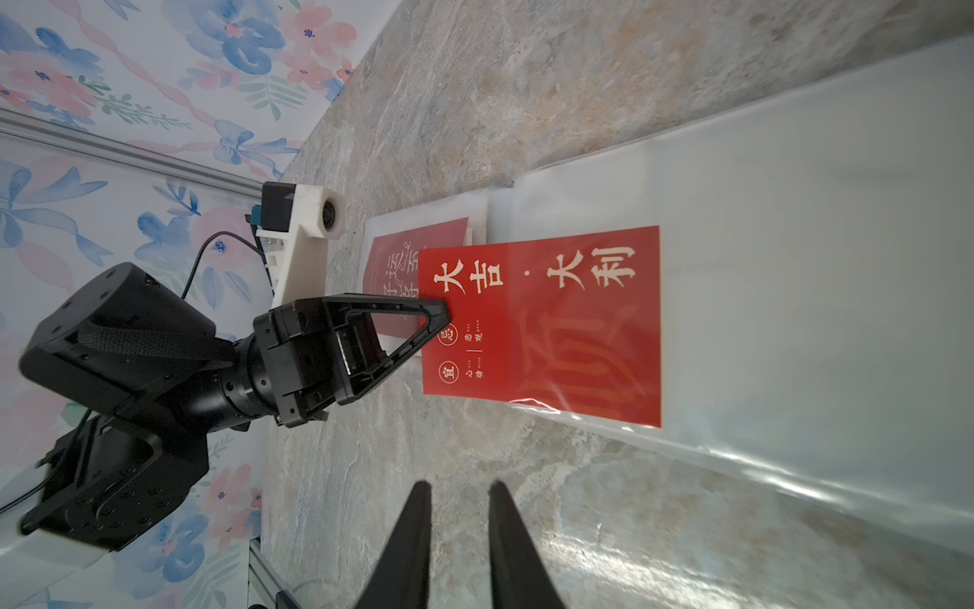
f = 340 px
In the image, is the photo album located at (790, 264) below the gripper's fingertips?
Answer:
No.
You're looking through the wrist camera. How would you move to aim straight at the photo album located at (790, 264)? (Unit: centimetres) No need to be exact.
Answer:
13 cm right and 4 cm up to line up with the photo album located at (790, 264).
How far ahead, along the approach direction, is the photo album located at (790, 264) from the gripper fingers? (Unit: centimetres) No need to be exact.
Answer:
It's 7 cm.
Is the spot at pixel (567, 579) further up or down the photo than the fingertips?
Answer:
The spot at pixel (567, 579) is further down in the photo.
